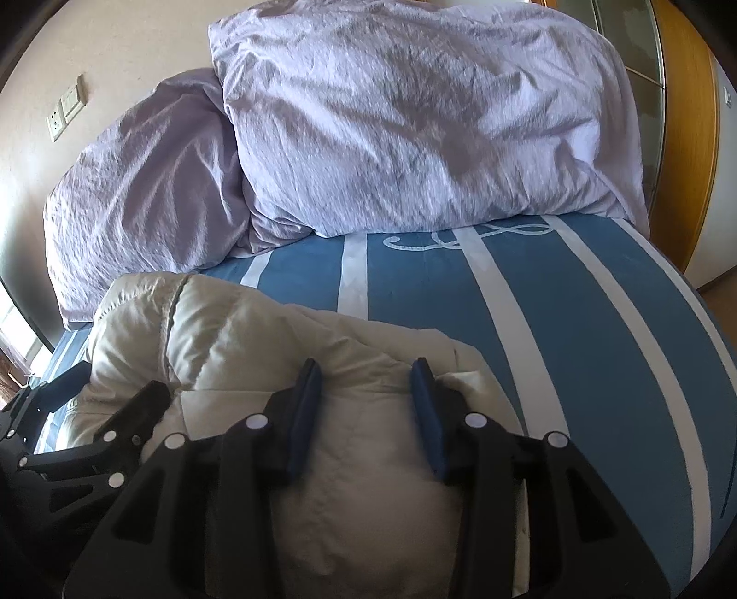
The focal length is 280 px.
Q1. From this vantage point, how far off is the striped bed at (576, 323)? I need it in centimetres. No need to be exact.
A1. ~18 centimetres

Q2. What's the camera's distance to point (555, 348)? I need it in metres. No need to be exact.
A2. ~0.17 metres

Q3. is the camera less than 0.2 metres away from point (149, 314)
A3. Yes

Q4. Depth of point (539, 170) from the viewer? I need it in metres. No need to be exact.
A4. ~0.26 metres

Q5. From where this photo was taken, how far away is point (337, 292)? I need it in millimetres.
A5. ~268 millimetres

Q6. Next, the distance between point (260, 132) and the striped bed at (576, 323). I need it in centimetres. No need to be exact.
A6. ~36 centimetres

